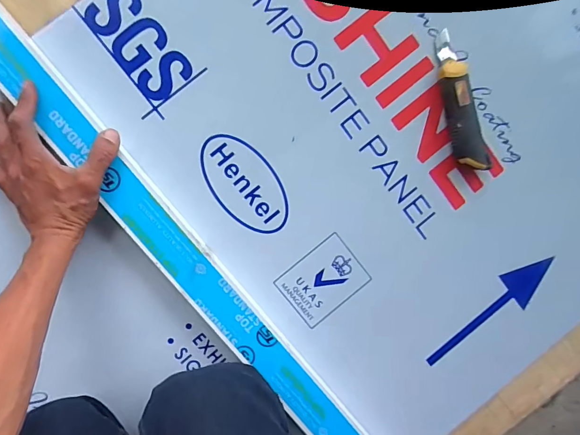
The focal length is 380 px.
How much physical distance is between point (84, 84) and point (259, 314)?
0.303 m

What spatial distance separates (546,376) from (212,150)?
50.8 cm

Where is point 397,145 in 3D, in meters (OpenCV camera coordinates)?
(0.125, -0.084, 0.443)

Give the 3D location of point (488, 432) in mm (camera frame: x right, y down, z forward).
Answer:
(255, 277, 491)

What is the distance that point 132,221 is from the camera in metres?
0.382

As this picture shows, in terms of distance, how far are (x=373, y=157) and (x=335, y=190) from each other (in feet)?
0.190

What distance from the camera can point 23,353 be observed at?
0.269 metres

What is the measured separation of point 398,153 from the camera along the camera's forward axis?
44.3cm

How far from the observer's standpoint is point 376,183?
445mm

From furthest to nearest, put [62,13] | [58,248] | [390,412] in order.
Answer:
1. [390,412]
2. [62,13]
3. [58,248]

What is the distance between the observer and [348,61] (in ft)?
1.398

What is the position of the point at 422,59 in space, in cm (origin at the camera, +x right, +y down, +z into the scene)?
(15.2, -18.2, 43.6)

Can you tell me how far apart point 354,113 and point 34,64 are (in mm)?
332

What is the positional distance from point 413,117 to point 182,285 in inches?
12.65

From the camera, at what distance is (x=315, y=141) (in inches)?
17.00

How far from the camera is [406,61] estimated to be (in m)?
0.436

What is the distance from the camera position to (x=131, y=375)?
16.38 inches

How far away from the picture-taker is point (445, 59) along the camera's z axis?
0.438 m

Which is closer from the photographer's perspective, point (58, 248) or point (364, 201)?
point (58, 248)

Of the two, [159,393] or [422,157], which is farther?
[422,157]

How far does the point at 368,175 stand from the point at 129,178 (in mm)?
263

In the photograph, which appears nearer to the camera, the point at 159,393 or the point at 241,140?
the point at 159,393

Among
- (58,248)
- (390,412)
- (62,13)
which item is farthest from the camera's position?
(390,412)
